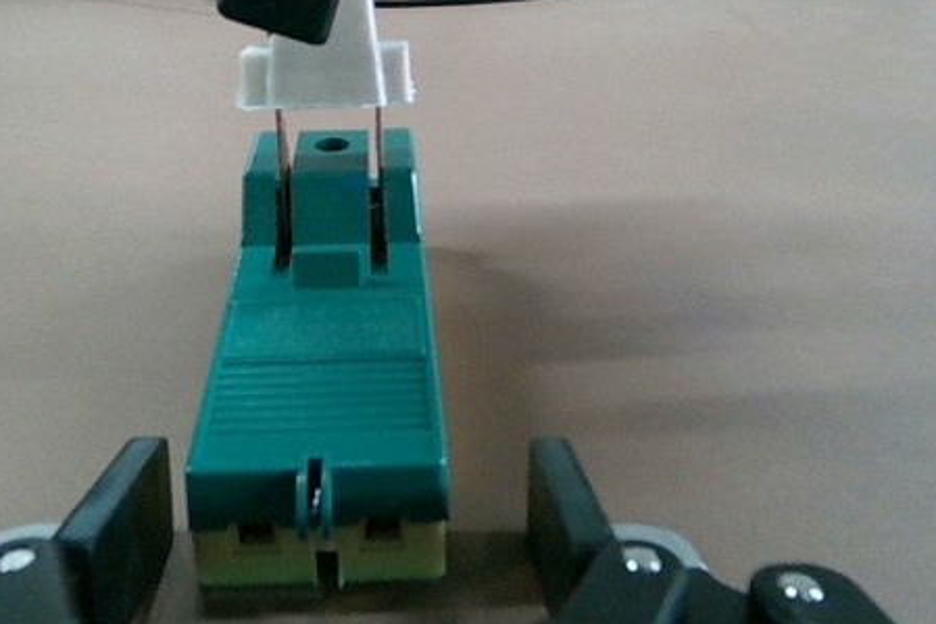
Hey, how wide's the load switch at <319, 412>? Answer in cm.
About 4.3cm
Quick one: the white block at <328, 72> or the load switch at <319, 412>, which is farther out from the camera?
The white block
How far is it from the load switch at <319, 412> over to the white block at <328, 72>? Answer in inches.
About 3.5in
